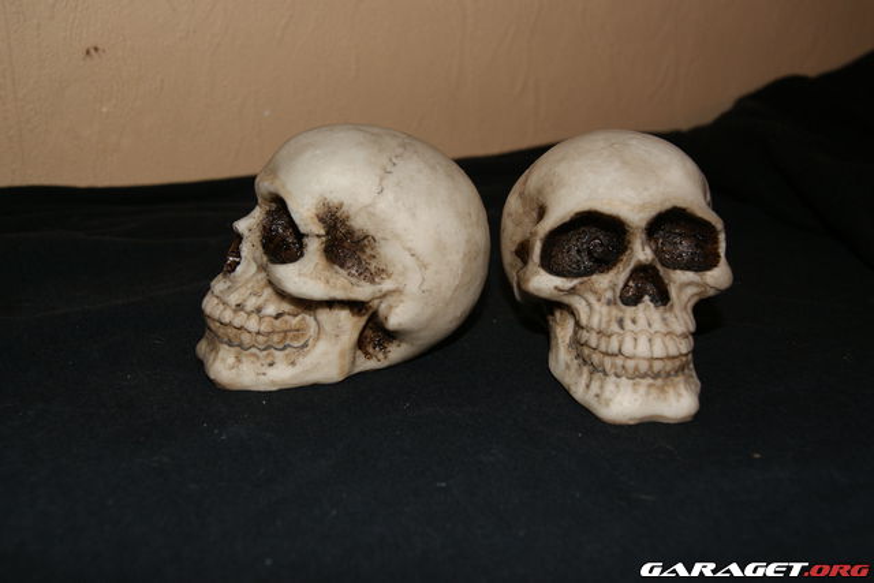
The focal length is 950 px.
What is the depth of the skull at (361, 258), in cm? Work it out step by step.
Edge pixels: (210, 281), (484, 281)
Physical size ≈ 13.6 cm
Apparent size = 484 - 210 = 274 px
Depth = focal length · physical size / apparent size = 950 · 13.6 / 274 = 47.2 cm
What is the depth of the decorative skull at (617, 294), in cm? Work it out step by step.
Edge pixels: (617, 130), (617, 423)
Physical size ≈ 14.1 cm
Apparent size = 423 - 130 = 293 px
Depth = focal length · physical size / apparent size = 950 · 14.1 / 293 = 45.7 cm
